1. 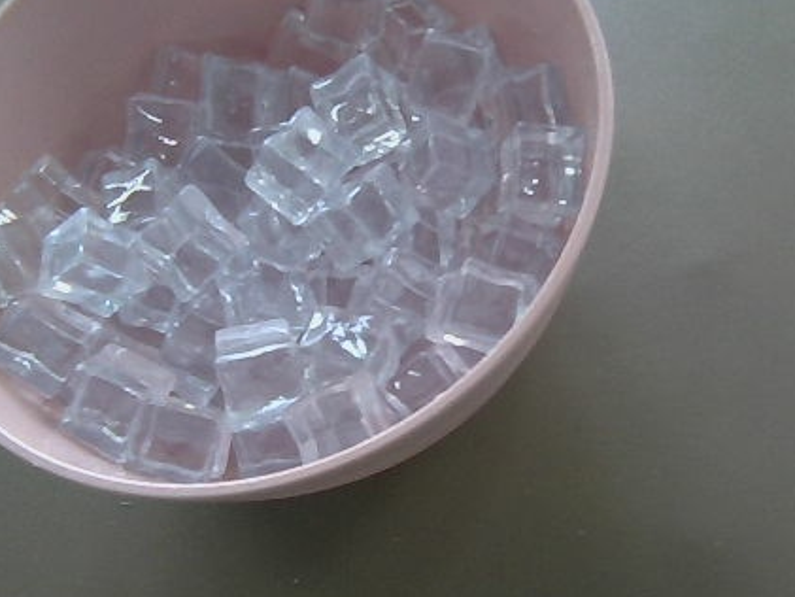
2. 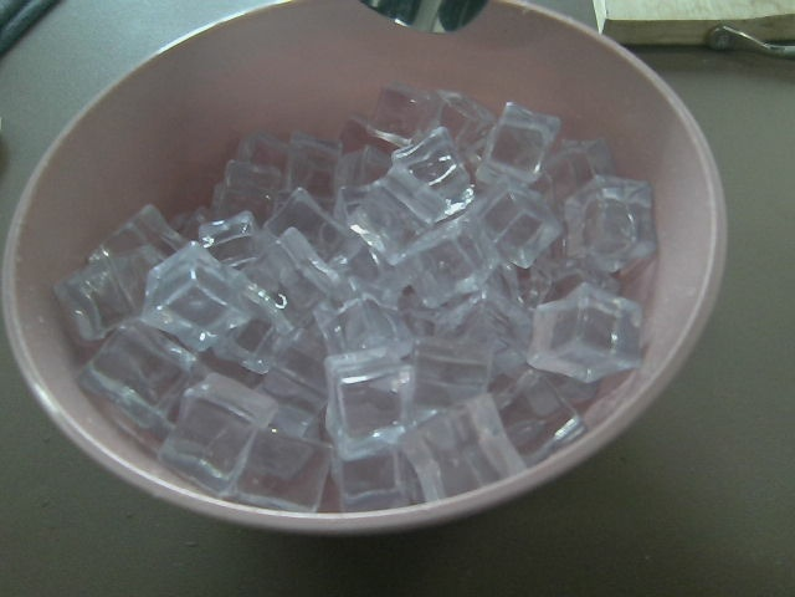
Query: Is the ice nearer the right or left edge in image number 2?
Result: Right
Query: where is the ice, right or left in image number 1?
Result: Left
